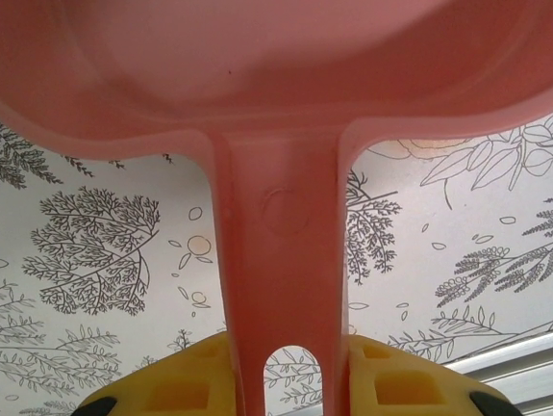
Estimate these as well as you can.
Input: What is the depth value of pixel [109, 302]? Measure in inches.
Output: 6.4 inches.
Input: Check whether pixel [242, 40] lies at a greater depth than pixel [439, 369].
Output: Yes.
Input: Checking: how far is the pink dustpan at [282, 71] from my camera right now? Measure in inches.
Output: 4.0 inches.
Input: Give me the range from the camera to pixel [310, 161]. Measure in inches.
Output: 2.7 inches.
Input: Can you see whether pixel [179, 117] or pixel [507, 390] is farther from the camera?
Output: Pixel [507, 390].
